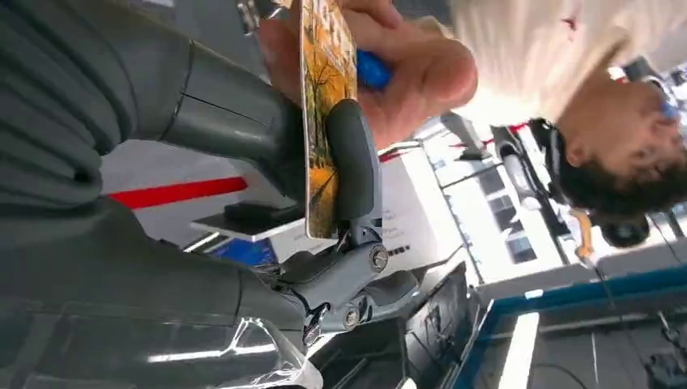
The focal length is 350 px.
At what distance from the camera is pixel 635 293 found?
3.18m

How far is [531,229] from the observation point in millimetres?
4940

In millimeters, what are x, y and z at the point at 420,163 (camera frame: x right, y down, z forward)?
(1177, -518, 5454)

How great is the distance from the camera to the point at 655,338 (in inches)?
118.36

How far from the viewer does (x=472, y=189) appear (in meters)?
5.36

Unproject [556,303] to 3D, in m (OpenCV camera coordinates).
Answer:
(2.099, 1.055, 3.432)

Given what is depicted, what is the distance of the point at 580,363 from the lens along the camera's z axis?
3.13 meters

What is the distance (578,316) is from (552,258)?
1439 mm

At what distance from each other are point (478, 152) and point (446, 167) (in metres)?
2.39

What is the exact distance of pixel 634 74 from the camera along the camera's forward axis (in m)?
1.41

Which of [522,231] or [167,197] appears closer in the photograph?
[167,197]

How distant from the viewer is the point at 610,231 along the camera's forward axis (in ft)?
5.39

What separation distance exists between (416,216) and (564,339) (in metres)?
2.29

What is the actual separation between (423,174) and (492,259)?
164.0 cm

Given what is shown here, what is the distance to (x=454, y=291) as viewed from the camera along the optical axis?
3.25 m

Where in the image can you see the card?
[325, 122]

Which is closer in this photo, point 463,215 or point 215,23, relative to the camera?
point 215,23

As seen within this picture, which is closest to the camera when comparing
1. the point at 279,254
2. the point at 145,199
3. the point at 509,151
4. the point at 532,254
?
the point at 145,199
